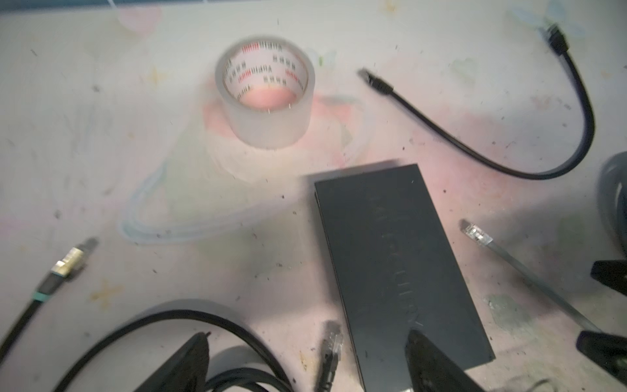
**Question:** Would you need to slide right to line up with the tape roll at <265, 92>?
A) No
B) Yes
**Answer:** A) No

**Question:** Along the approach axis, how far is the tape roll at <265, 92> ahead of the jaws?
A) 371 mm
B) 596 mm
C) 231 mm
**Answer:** C) 231 mm

